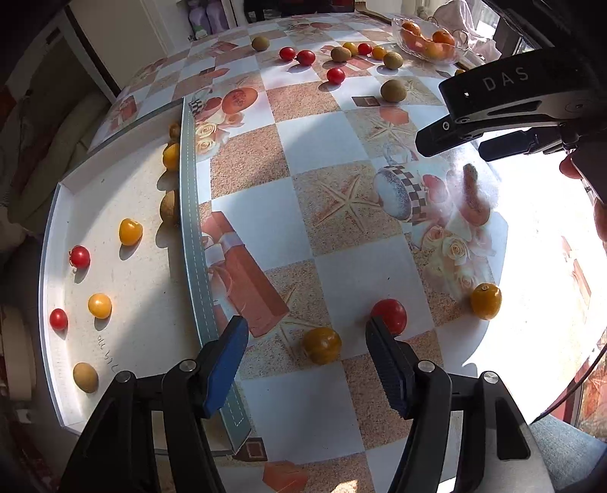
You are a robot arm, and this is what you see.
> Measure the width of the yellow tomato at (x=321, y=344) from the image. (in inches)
0.8 inches
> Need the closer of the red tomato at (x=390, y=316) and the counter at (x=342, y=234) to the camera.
the red tomato
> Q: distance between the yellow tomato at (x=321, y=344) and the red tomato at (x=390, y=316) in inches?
1.6 inches
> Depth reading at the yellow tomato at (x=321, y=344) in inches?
4.5 inches
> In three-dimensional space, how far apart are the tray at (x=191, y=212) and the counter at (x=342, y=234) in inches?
4.0 inches
